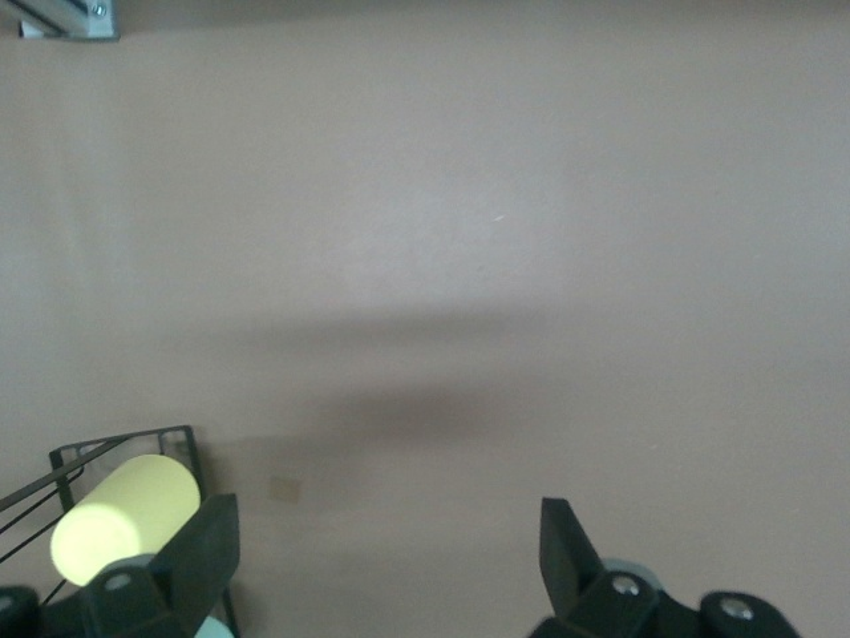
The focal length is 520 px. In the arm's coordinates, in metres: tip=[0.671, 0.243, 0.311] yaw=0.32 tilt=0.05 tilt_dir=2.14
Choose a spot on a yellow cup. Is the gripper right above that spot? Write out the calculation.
Yellow cup: pixel (124, 516)
Going straight down, the gripper lands at: (417, 362)
Error right in the image: about -0.197 m
Error up in the image: about -0.082 m
Image right, in the arm's axes = (cos(yaw), sin(yaw)) = (cos(0.32), sin(0.32)) = (0.949, 0.315)
Image up, in the arm's axes = (-sin(yaw), cos(yaw)) = (-0.315, 0.949)
Move = error right * image right + error up * image up = -0.197 * (0.949, 0.315) + (-0.082) * (-0.315, 0.949) = (-0.161, -0.140) m
New position = tip + move = (0.671, 0.243) + (-0.161, -0.140) = (0.510, 0.103) m
Distance to move = sqrt((-0.161)^2 + (-0.140)^2) = 0.213 m
Lined up (within 0.02 m)? 0.213 >= 0.02, so no
